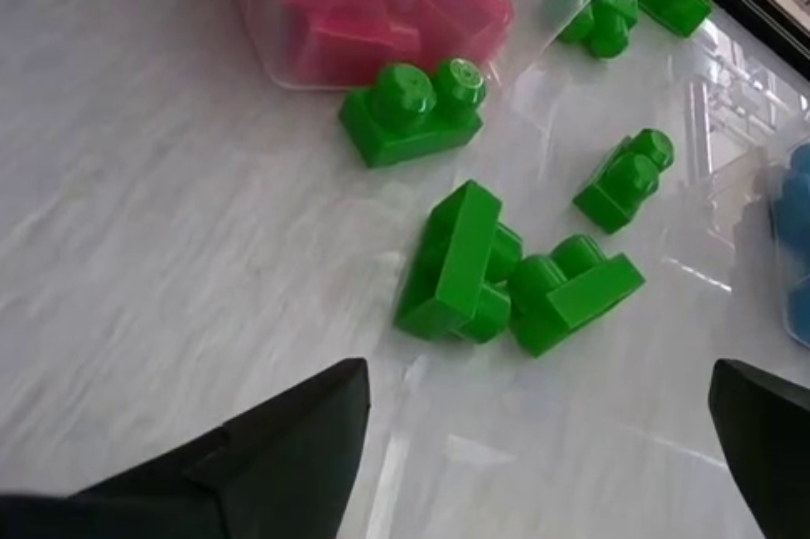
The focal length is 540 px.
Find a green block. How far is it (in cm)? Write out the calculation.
Position in the image: (410, 118)
Edge pixels: (344, 126), (485, 90)
Size in the image = sqrt((485 - 344)^2 + (126 - 90)^2) = 146 px
Actual size ≈ 6.8 cm
Depth = focal length * actual size / size in the image = 540 * 6.8 / 146 = 25.2 cm
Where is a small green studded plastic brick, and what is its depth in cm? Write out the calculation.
Position in the image: (599, 29)
Edge pixels: (564, 28), (630, 28)
Size in the image = 630 - 564 = 66 px
Actual size ≈ 4.6 cm
Depth = focal length * actual size / size in the image = 540 * 4.6 / 66 = 37.6 cm
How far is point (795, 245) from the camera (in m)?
0.411
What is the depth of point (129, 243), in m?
0.184
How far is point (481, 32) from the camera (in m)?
0.271
